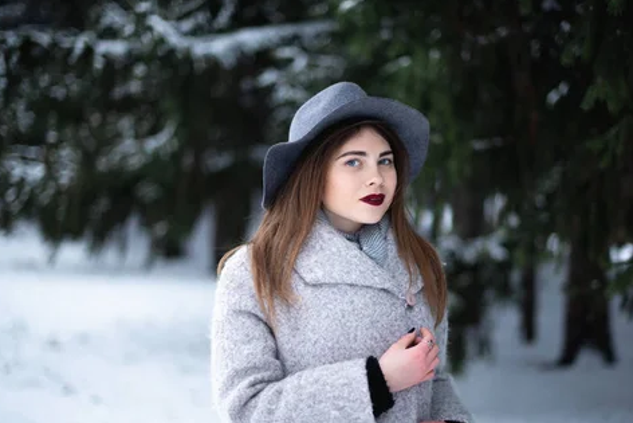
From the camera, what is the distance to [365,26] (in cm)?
492

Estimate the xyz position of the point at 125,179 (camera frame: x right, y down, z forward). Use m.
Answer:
(-2.94, -0.49, 9.83)

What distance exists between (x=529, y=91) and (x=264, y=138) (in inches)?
295

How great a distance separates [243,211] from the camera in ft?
36.9

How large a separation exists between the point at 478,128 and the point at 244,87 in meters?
6.23

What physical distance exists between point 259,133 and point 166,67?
16.4ft

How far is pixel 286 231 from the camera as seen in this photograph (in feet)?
6.34

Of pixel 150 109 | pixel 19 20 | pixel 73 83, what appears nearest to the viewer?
pixel 19 20

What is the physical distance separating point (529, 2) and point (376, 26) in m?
1.72

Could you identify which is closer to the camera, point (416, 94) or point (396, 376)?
point (396, 376)

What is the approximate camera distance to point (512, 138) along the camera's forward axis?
4.85 metres

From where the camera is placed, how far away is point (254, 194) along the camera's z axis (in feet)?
37.5

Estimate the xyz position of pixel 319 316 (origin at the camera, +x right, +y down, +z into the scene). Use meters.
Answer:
(0.01, 0.31, 1.82)

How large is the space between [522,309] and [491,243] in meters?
3.85

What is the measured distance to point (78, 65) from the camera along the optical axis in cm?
570

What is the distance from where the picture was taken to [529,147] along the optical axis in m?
4.80

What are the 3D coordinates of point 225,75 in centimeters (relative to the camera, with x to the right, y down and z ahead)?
(-107, -161, 755)

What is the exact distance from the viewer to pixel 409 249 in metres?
2.06

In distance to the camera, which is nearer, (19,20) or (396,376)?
(396,376)

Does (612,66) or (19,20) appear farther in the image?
(19,20)

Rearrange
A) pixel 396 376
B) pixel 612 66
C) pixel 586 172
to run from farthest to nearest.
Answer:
pixel 586 172, pixel 612 66, pixel 396 376

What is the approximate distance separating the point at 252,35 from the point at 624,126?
4.50 m

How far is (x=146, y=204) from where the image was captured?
33.5 feet
